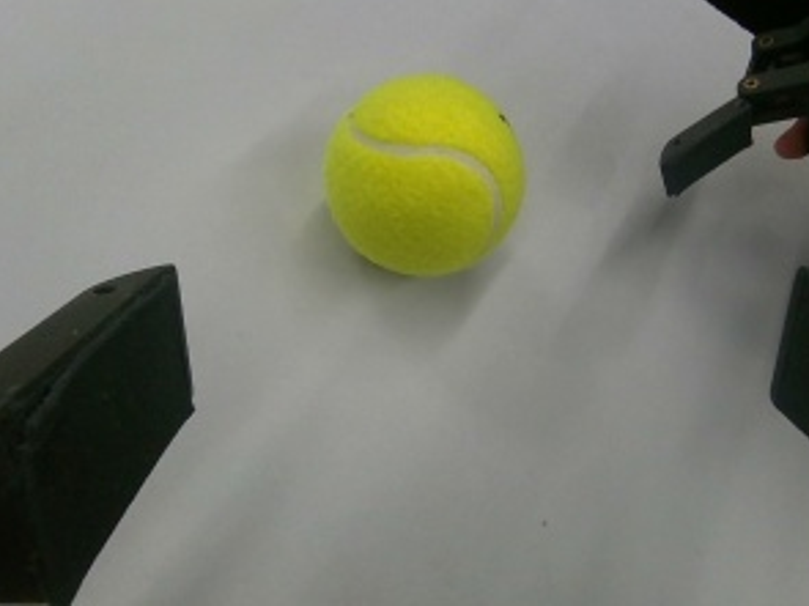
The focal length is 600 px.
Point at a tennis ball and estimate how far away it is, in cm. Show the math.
Position in the image: (423, 163)
Edge pixels: (353, 246), (495, 105)
Apparent size = sqrt((495 - 353)^2 + (246 - 105)^2) = 200 px
True size ≈ 6.2 cm
Distance from the camera = focal length * true size / apparent size = 600 * 6.2 / 200 = 18.6 cm
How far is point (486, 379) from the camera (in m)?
0.215
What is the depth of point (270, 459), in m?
0.178
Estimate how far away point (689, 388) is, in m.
0.244
